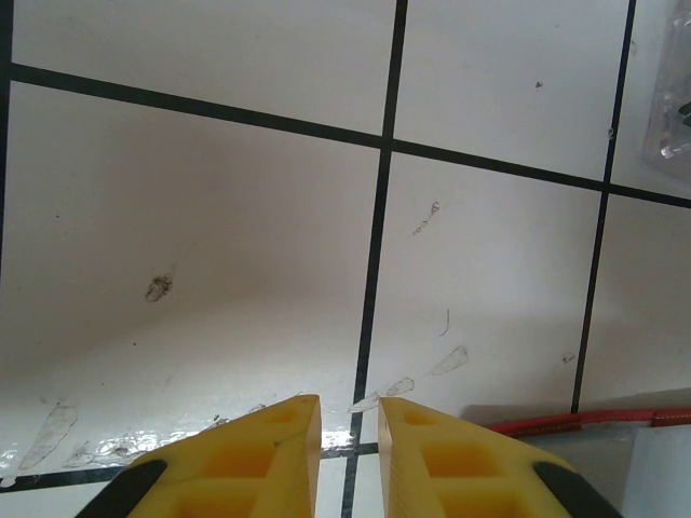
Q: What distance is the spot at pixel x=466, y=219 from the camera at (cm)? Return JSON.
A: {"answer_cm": 14.8}
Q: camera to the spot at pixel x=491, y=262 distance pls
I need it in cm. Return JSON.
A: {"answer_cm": 15.3}
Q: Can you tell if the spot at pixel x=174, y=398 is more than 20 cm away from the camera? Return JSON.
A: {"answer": false}
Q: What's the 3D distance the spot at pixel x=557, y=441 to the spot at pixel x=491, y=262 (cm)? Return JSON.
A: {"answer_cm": 7.6}
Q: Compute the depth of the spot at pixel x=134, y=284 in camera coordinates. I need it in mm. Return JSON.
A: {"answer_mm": 112}
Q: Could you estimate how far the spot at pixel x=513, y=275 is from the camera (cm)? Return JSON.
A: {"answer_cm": 15.8}
